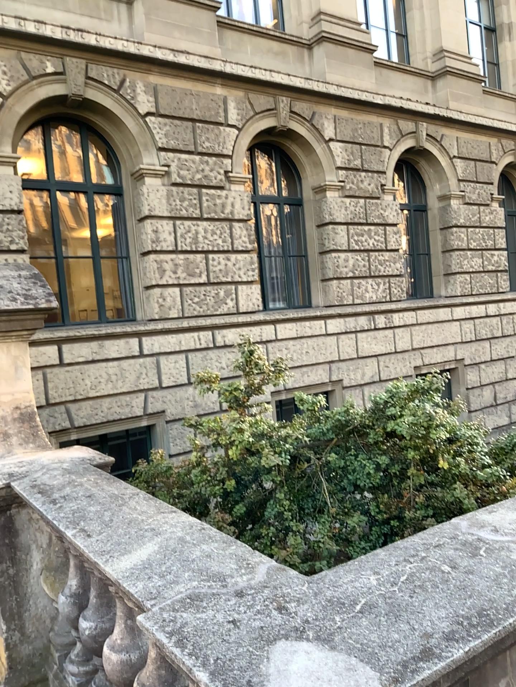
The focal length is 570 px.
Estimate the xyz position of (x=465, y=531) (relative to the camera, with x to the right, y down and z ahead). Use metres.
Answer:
(0.54, 0.51, 1.50)

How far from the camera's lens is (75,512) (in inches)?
75.9

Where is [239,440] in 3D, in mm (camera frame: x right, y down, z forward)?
(-82, 482, 2650)

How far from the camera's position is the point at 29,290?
11.3ft

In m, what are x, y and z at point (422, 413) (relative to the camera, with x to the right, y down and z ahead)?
(0.74, 0.35, 2.58)

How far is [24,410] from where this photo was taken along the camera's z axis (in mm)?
3314

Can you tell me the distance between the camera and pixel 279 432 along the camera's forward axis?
2.77 metres

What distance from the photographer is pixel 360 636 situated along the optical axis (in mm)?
1065

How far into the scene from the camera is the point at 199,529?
1.68 meters

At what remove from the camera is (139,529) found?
1.71 m

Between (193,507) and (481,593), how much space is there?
2.06 metres

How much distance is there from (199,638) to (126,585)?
1.18 feet

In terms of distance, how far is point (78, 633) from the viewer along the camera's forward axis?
2.20 metres

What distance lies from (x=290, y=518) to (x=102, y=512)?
49.8 inches

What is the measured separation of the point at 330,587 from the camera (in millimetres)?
1248

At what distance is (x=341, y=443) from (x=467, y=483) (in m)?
0.75

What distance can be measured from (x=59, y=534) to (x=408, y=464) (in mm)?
1686

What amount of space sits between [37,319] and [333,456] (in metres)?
1.92
